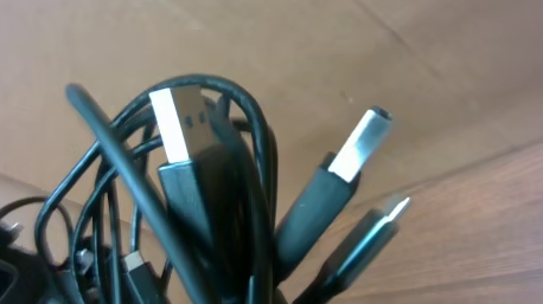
what depth is the spot at pixel (227, 75) at
Use cm. A rough figure will do. Digits only.

48

Tell me the distance from the viewpoint to the spot at pixel (417, 237). Use cm. A rough figure will do. Digits only.

59

Can you tell me which is farther away, the spot at pixel (114, 64) or the spot at pixel (193, 166)?

spot at pixel (114, 64)

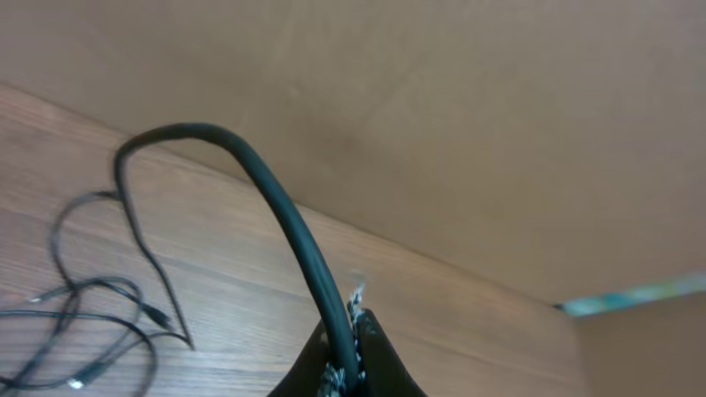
what depth is the spot at pixel (334, 174) at
Use cm. A rough figure will do. Digits only.

57

Tell me the distance from the viewpoint to the spot at pixel (22, 251). Use cm. A rough figure will do. Digits only.

42

Can you tell me which is farther away, the spot at pixel (49, 239) or the spot at pixel (277, 263)?

spot at pixel (277, 263)

